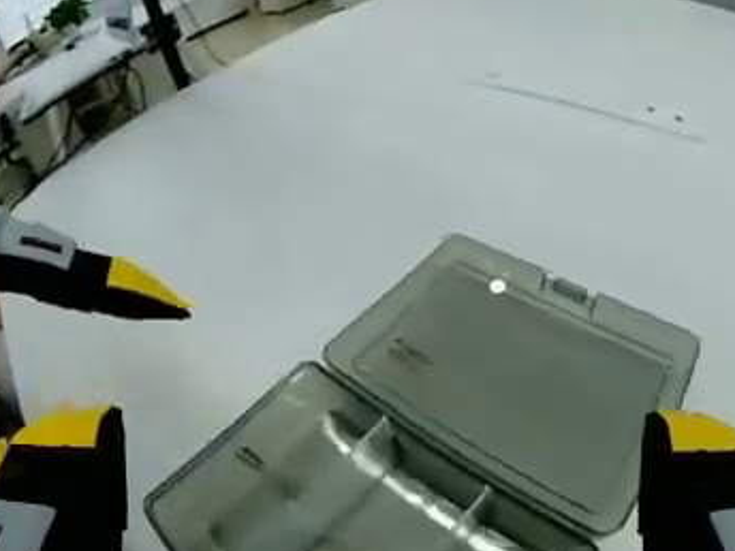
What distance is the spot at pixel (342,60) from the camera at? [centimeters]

61.7 cm

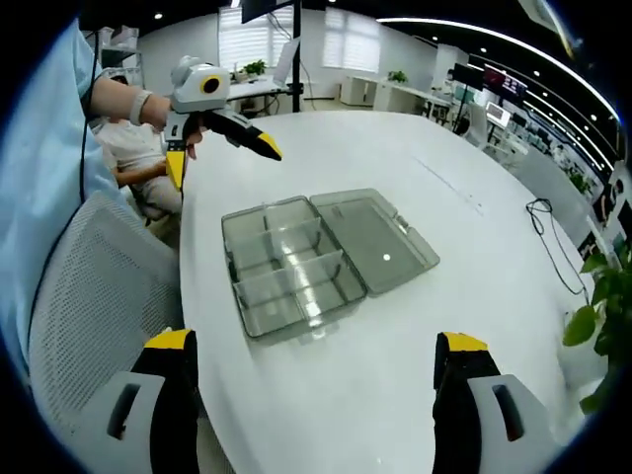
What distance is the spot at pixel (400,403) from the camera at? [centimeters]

14.8 cm

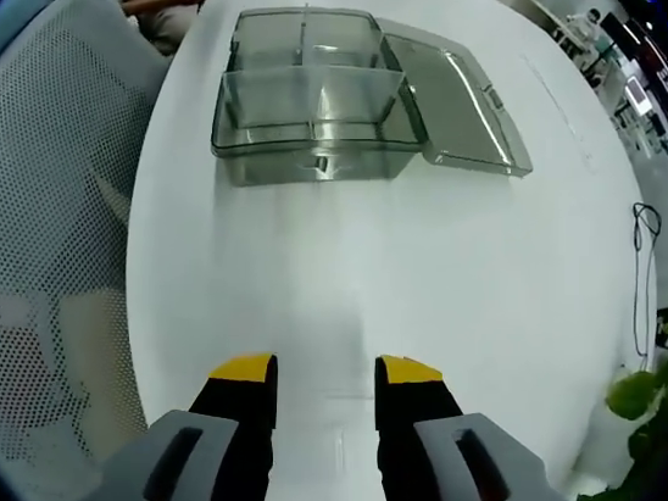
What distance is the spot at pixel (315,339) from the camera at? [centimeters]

14.1 cm

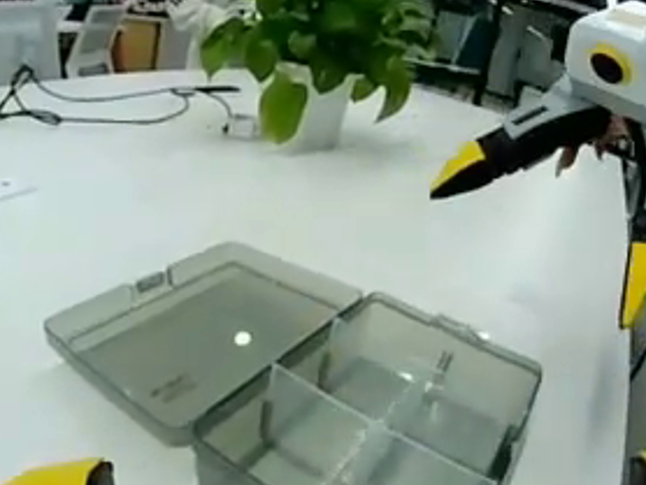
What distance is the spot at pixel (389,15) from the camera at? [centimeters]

64.9 cm

